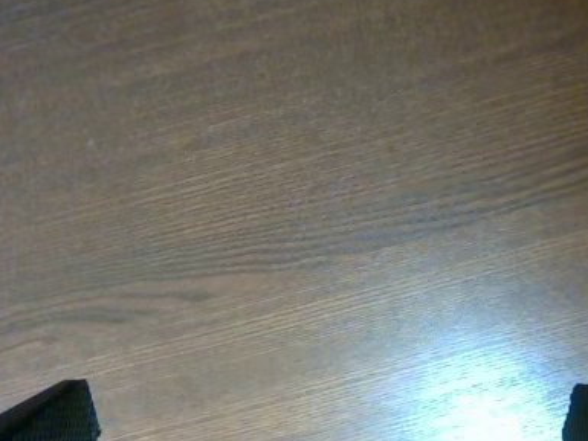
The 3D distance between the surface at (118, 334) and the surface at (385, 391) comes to 171mm.
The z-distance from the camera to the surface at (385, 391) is 311mm.
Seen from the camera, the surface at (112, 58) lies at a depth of 294mm.
